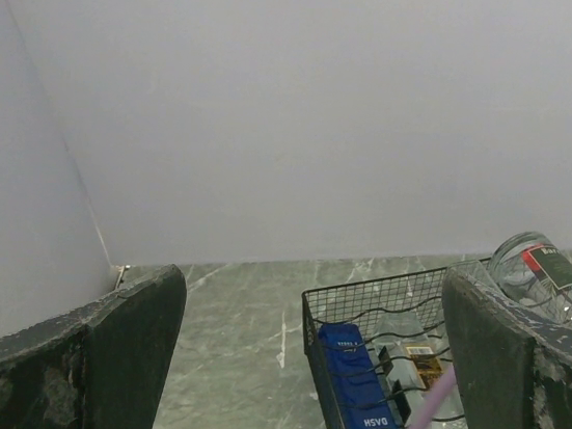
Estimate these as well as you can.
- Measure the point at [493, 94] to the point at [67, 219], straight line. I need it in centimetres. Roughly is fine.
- 66 cm
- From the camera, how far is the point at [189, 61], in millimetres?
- 622 mm
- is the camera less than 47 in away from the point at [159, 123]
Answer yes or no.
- yes
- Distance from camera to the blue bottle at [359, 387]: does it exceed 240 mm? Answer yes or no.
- yes
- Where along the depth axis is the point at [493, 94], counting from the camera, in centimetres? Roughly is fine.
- 64 cm
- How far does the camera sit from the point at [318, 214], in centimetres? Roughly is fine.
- 79 cm
